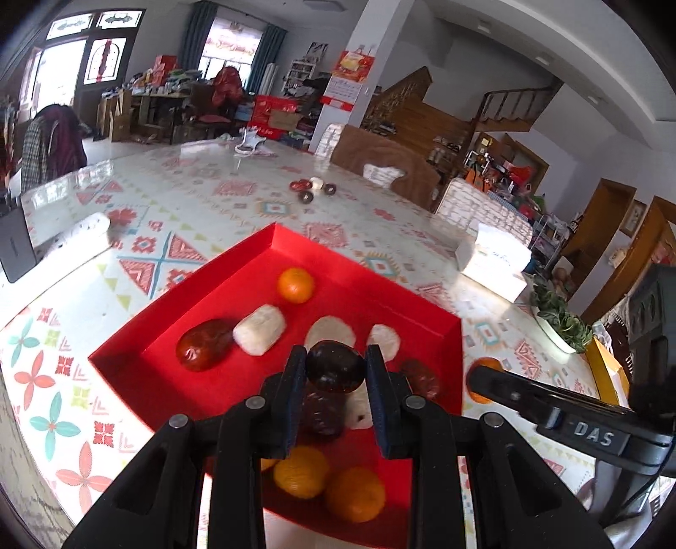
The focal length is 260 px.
Q: How much distance separates the camera from the point at [241, 414]? Answer in centimetres. Return JSON.
A: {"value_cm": 7}
Q: How far off is the point at [249, 323] from whoever took this picture? Answer in centimetres. Return JSON.
A: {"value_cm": 18}
Q: Find the distance between the point at [271, 447] and the camera. Answer in centimetres. Return JSON.
A: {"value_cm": 7}
Q: Tell me the distance between the camera and the point at [265, 438]. Answer in centimetres. Return JSON.
A: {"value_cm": 7}
